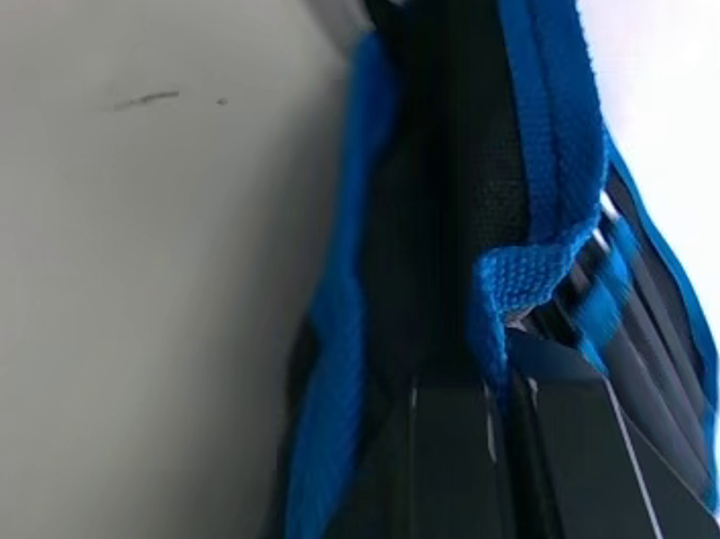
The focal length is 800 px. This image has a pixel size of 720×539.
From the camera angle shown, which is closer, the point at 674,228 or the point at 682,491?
the point at 682,491

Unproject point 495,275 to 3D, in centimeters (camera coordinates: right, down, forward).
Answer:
(1.6, 0.1, 9.3)

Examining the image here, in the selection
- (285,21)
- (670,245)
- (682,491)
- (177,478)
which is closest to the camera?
(682,491)

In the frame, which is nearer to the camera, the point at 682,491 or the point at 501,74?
the point at 682,491

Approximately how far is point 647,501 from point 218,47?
118 mm

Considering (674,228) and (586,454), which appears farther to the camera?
(674,228)

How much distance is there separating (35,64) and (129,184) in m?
0.022

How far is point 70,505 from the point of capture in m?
0.103

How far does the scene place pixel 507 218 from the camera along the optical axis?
4.24 inches

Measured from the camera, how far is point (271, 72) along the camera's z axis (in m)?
0.160

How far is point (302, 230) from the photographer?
15.0 centimetres

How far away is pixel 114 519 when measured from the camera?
10.7 cm

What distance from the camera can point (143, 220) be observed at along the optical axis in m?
0.127

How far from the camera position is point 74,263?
11.6 cm

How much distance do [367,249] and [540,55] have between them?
3.9cm

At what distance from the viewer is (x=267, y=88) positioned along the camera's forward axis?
157 mm

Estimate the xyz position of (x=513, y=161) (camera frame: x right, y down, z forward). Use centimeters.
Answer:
(2.2, -1.5, 11.1)

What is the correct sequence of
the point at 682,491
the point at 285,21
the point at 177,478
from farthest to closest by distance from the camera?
1. the point at 285,21
2. the point at 177,478
3. the point at 682,491

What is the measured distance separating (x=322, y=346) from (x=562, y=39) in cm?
5.8

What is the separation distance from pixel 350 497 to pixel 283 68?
0.368ft

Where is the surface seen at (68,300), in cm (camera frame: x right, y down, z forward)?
(-4.1, 0.4, 11.3)

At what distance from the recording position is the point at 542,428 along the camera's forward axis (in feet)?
0.227

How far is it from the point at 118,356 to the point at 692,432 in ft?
0.495
